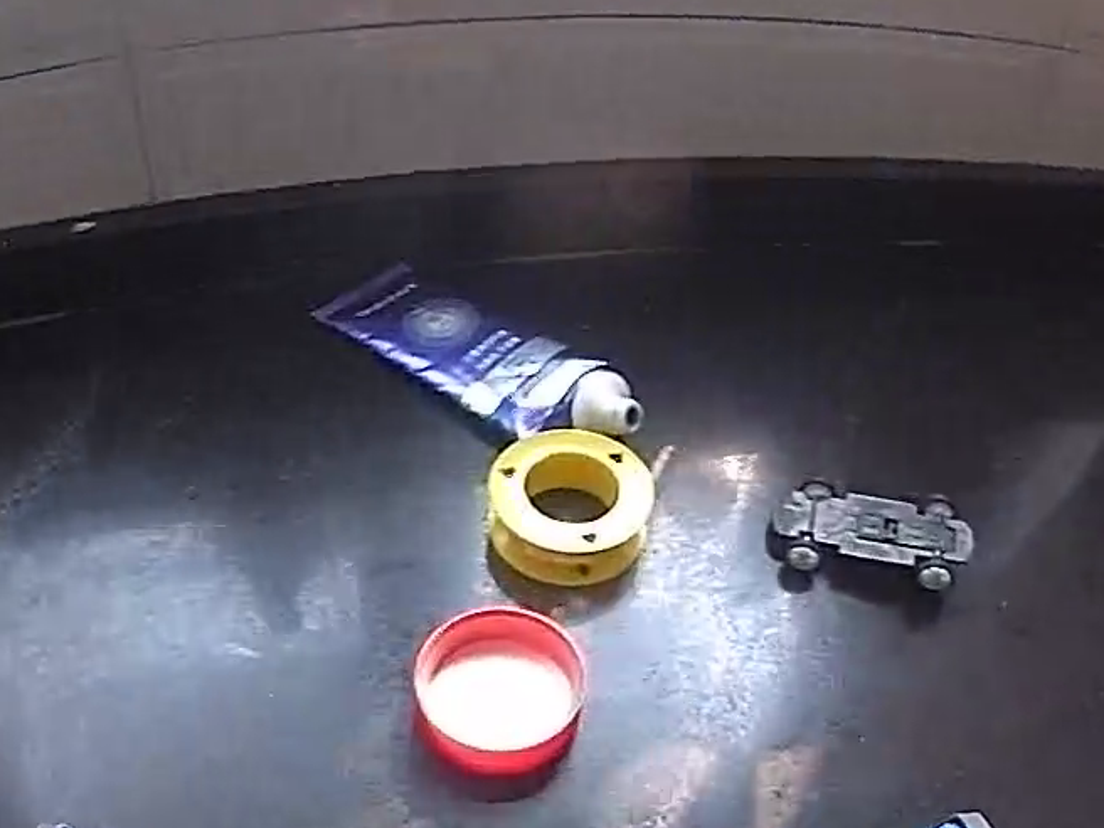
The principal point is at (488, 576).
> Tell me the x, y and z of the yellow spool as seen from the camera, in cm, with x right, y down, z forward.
1.5, 0.3, 33.6
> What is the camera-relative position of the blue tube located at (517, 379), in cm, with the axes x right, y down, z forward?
0.7, -6.2, 39.5
